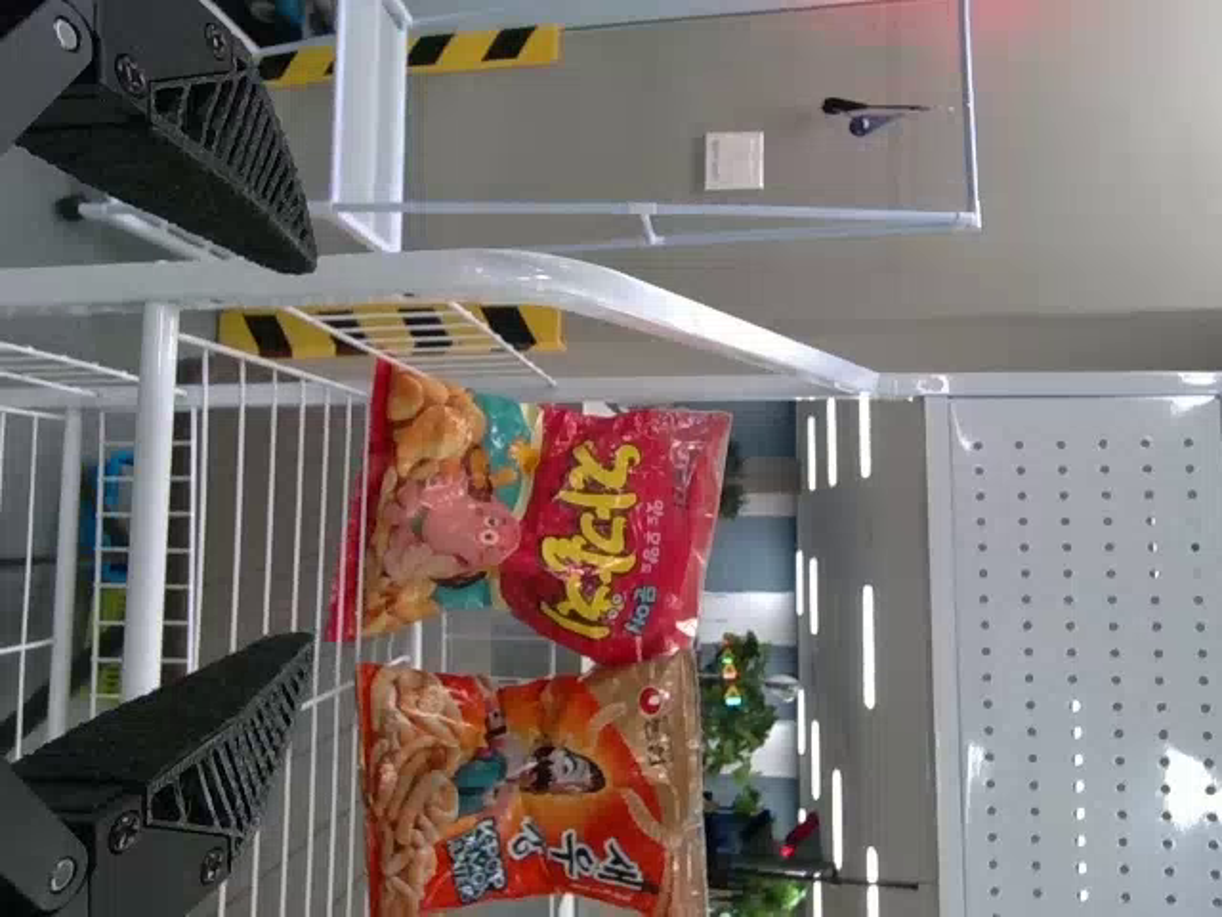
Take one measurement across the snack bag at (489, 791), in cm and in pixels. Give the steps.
Physical size ≈ 19.6 cm
Edge pixels: (364, 796), (702, 783)
Size in the image = √((702 - 364)² + (796 - 783)²) = 338 px
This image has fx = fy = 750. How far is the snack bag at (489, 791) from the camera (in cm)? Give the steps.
Depth = focal length × physical size / size in the image = 750 × 19.6 / 338 = 43.5 cm
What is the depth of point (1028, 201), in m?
1.45
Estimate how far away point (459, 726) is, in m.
0.44
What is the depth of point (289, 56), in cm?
171.1
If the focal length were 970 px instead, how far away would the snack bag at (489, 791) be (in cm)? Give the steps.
Depth = focal length × physical size / size in the image = 970 × 19.6 / 338 = 56.2 cm
